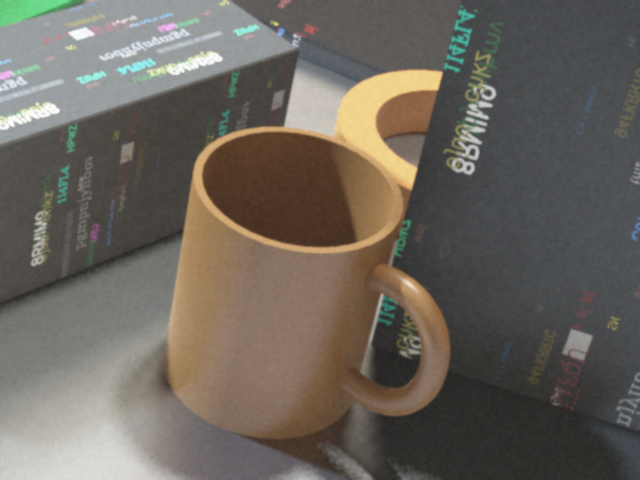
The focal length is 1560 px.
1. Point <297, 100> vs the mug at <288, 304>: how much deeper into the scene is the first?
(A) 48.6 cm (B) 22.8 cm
(B)
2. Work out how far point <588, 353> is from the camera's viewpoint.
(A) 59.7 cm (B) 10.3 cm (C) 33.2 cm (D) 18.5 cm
(A)
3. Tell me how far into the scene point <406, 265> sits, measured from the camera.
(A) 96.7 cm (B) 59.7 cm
(B)
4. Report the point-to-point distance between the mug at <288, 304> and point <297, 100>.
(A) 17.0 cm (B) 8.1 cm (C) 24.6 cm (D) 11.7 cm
(C)
